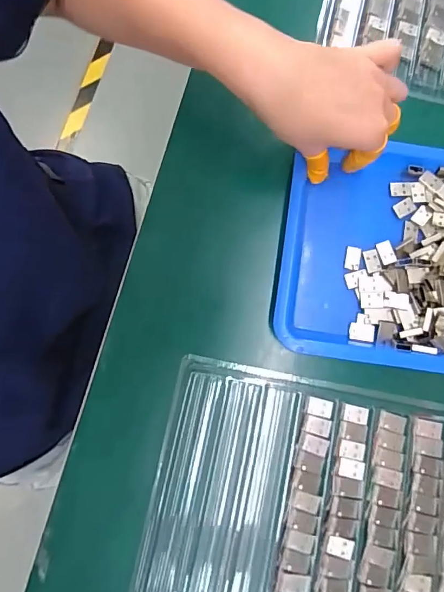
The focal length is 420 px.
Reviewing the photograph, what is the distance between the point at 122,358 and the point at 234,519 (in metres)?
0.153

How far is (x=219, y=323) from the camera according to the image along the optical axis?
0.399 metres

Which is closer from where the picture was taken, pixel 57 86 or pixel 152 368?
pixel 152 368

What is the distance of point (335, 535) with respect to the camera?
12.91 inches

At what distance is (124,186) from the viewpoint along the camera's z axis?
1.706ft

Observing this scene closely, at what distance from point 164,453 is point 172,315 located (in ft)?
0.358

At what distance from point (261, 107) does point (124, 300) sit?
0.217 meters

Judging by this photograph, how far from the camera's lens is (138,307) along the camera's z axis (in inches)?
15.57

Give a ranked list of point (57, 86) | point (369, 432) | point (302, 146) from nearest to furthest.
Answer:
1. point (302, 146)
2. point (369, 432)
3. point (57, 86)

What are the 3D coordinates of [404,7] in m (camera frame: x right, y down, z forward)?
(0.167, -0.264, 0.329)

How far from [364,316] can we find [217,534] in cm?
18.4

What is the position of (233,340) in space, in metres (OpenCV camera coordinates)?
(0.012, 0.035, 0.399)

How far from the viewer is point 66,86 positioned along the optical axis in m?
1.051

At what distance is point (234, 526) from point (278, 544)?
3.2 centimetres

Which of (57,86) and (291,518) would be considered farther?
(57,86)

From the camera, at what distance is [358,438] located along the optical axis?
33.0 centimetres

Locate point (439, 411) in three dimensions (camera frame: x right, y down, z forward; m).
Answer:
(0.168, 0.085, 0.330)

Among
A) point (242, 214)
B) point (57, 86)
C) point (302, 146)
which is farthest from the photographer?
point (57, 86)

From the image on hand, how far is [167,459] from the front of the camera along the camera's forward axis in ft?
1.137

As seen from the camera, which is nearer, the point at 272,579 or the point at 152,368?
the point at 272,579

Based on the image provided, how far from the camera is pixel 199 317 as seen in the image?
0.399 meters

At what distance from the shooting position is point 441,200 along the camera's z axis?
319mm

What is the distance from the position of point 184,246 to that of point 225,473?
17.8 cm
